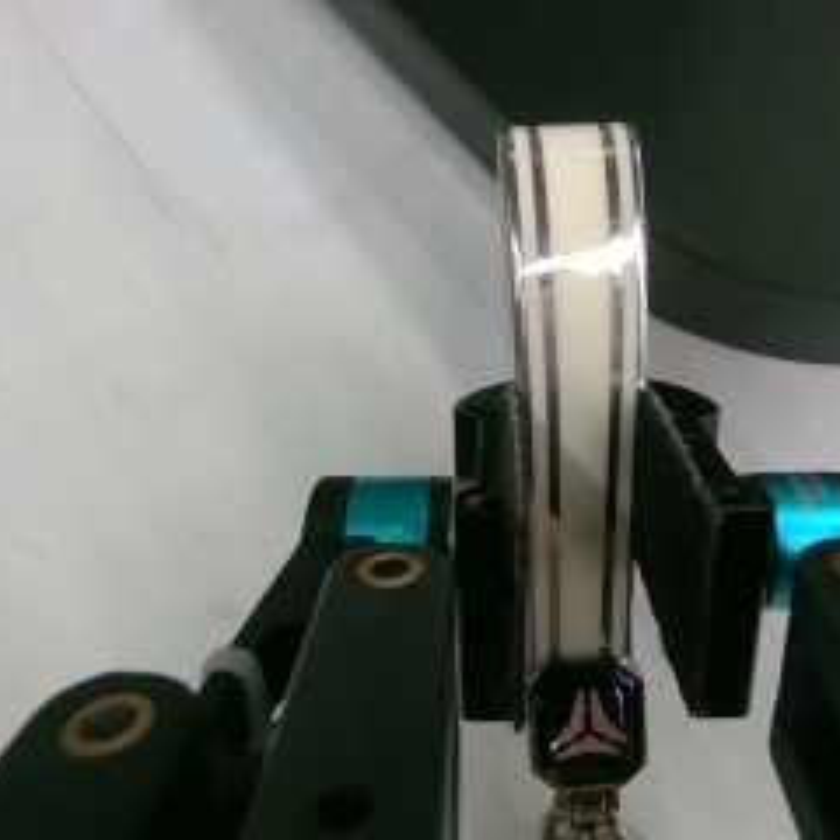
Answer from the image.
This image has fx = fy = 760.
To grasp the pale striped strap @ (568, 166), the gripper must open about 0.6 inches.
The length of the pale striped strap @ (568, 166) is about 2.6 inches.
